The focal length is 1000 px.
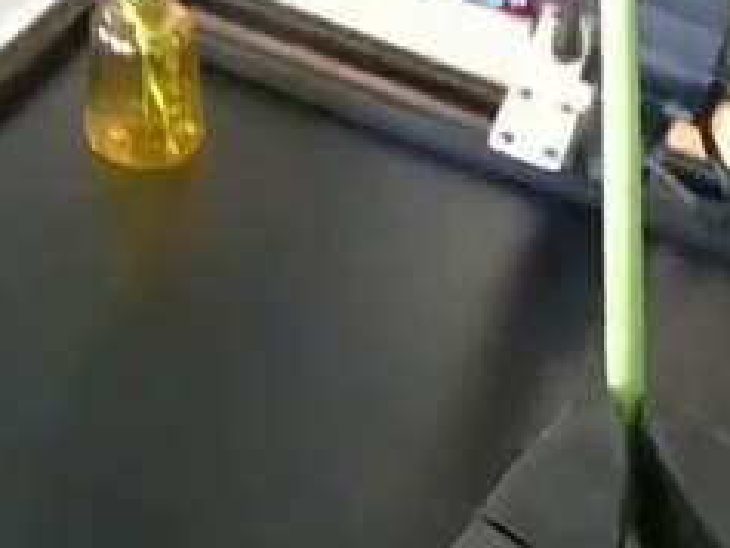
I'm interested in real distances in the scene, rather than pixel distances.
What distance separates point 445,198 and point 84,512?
0.291m

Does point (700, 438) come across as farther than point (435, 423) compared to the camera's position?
No

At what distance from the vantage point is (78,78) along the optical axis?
67.3 cm

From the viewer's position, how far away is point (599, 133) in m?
0.677

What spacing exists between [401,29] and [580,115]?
0.153 meters

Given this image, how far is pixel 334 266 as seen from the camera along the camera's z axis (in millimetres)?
597

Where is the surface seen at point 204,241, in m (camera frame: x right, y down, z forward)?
(-0.088, -0.018, 0.597)

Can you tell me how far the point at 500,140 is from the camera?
66.5cm

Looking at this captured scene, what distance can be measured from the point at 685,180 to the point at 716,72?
121mm

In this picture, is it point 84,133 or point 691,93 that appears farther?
point 84,133

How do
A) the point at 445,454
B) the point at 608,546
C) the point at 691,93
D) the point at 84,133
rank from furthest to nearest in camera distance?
the point at 84,133, the point at 691,93, the point at 445,454, the point at 608,546

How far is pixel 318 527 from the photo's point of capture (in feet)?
1.585

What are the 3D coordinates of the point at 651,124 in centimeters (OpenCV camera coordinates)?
(18.4, -9.6, 62.1)

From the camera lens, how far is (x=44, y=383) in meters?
0.521

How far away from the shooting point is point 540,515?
0.240 feet

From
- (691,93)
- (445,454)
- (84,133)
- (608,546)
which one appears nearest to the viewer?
(608,546)

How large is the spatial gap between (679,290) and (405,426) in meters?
0.214

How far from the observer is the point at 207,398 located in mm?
526

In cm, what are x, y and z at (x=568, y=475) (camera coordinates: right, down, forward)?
(1.7, 1.6, 8.0)

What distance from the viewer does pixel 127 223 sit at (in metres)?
0.598

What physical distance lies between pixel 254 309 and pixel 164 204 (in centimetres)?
9.2

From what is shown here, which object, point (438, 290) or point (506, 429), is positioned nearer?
point (506, 429)

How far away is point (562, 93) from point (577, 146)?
0.057m
